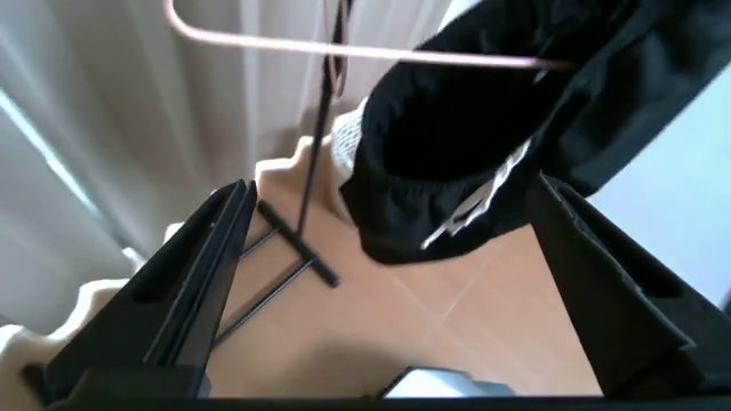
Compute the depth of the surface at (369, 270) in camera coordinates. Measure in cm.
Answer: The surface at (369, 270) sits about 131 cm away.
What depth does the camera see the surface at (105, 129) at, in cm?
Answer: Depth: 74 cm.
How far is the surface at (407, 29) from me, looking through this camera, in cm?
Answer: Estimated at 136 cm.
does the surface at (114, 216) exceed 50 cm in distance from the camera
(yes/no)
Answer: yes
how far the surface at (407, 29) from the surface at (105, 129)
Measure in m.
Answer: Roughly 1.05 m in a straight line.
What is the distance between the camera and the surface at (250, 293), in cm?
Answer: I'd estimate 118 cm.
